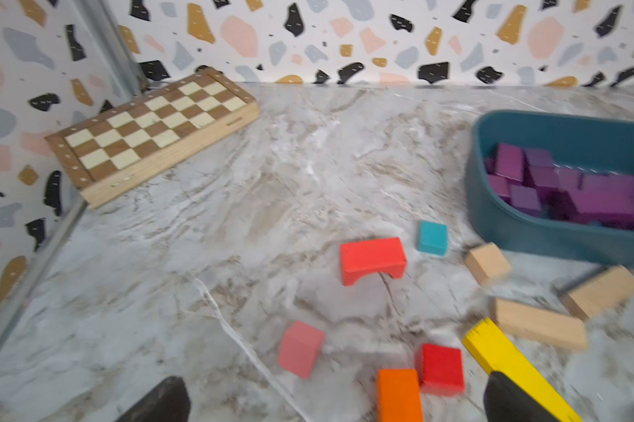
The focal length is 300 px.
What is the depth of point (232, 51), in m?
0.490
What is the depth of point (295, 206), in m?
0.339
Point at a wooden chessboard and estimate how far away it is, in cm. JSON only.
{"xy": [113, 151], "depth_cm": 35.0}
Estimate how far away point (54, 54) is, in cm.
38.8
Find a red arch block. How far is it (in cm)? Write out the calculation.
Pixel: (369, 256)
Edges: (341, 265), (405, 256)
Size in the image = √((405 − 341)² + (265 − 256)²) = 65 px
Actual size ≈ 5.9 cm
Depth = focal length × actual size ÷ size in the image = 300 × 5.9 ÷ 65 = 27.2 cm
